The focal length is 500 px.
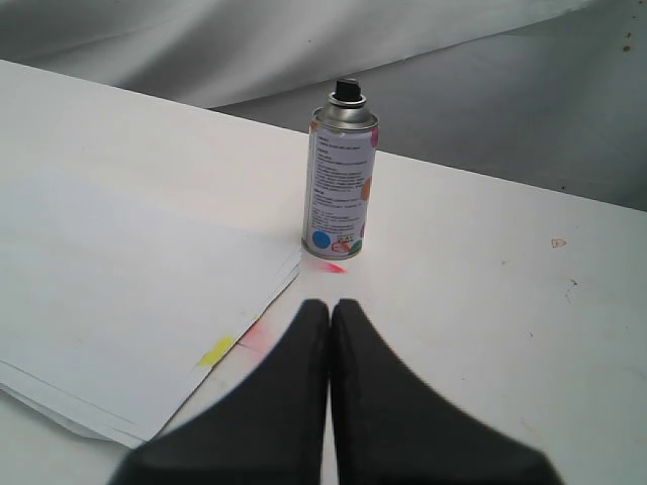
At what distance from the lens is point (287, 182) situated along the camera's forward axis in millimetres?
597

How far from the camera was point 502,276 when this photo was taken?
468 mm

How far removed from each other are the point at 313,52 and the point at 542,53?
394 millimetres

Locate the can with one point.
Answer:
(341, 184)

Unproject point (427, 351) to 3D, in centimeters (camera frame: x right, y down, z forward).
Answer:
(7.9, 9.7, 37.6)

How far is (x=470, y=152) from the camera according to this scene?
37.07 inches

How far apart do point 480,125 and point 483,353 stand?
0.622 metres

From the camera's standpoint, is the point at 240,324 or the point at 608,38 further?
the point at 608,38

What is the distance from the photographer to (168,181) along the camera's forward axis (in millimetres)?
574

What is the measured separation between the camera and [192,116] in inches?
29.82

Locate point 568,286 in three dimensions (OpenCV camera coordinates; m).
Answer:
(0.227, 0.059, 0.463)

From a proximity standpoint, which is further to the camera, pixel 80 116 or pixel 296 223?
pixel 80 116

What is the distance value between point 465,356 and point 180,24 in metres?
0.879

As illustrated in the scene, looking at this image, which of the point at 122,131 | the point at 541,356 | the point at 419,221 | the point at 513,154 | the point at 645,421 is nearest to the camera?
the point at 645,421

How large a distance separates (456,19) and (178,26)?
53.6 centimetres

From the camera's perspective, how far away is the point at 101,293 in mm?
399

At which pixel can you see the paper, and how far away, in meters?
[122,293], 0.401 meters

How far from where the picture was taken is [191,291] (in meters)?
0.411

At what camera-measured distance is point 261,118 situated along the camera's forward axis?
3.417 ft
